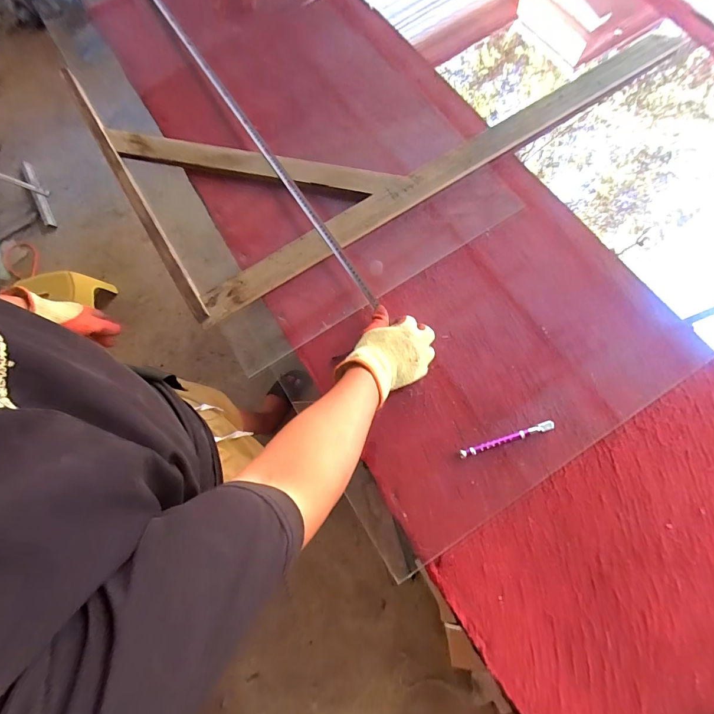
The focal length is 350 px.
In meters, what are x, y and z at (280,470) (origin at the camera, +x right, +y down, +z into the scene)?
(-0.075, 0.110, 0.346)

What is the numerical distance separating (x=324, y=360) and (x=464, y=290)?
0.30m

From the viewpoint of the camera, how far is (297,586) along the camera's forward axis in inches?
53.99

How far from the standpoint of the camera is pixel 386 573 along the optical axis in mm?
1352

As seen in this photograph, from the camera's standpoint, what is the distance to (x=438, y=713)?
1227 millimetres

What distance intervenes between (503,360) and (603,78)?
0.70 metres

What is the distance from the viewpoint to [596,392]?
0.63 meters

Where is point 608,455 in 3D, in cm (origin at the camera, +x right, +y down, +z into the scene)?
(42.9, 16.7, 60.0)

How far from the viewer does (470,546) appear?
1.870 feet

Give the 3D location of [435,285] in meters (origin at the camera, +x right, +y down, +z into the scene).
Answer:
(0.153, -0.141, 0.689)

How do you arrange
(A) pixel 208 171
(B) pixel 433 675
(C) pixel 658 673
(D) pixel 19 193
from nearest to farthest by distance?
(C) pixel 658 673, (A) pixel 208 171, (B) pixel 433 675, (D) pixel 19 193

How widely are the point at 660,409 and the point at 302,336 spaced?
652 millimetres

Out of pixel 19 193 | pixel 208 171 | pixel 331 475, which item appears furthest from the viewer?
pixel 19 193

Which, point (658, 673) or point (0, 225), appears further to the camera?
point (0, 225)

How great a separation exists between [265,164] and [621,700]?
1104 mm

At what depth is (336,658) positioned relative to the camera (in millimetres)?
1286

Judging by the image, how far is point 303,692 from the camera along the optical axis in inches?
49.67

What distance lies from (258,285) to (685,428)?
2.664 feet

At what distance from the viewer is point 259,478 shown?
337mm

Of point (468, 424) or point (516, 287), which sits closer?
point (468, 424)

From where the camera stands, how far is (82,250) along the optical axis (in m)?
1.78

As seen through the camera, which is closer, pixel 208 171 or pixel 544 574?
pixel 544 574

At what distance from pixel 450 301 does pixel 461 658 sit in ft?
3.60
